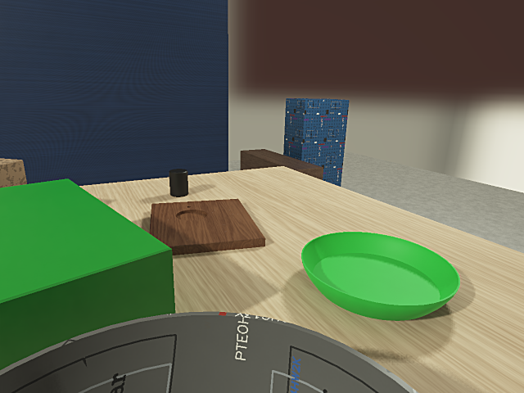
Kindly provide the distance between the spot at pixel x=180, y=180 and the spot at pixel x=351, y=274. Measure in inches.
Approx. 11 in
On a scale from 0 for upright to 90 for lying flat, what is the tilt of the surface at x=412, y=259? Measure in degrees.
Approx. 36 degrees
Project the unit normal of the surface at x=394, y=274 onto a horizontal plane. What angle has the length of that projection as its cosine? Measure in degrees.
Approx. 90 degrees
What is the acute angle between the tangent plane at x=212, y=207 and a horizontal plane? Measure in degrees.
Approx. 0 degrees
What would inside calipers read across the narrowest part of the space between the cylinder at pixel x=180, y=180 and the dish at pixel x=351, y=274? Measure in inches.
Approx. 9 in
